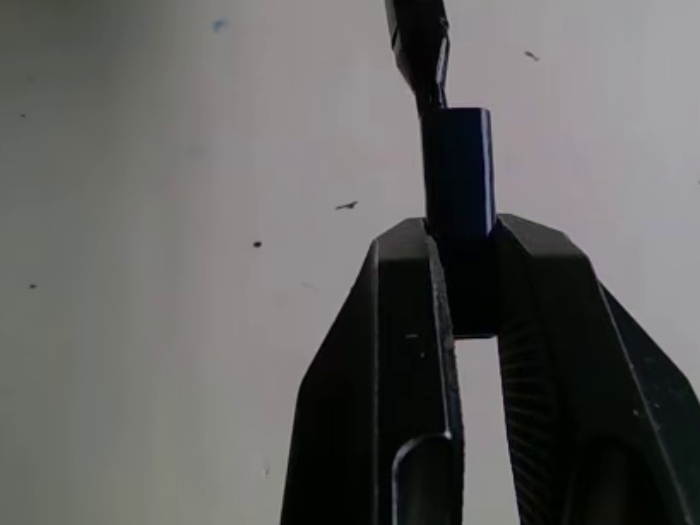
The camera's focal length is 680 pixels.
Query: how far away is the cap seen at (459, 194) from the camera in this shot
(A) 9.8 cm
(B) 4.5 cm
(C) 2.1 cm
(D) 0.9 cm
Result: (A) 9.8 cm
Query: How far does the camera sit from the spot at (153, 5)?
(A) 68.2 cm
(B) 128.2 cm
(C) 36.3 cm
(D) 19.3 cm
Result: (D) 19.3 cm
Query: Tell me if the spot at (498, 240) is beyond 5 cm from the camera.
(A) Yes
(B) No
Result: (A) Yes
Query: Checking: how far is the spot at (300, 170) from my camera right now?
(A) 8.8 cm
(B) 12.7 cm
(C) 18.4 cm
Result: (C) 18.4 cm
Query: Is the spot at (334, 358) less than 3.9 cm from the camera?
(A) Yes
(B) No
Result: (B) No
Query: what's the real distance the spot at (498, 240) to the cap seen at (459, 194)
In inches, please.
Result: 0.3 in
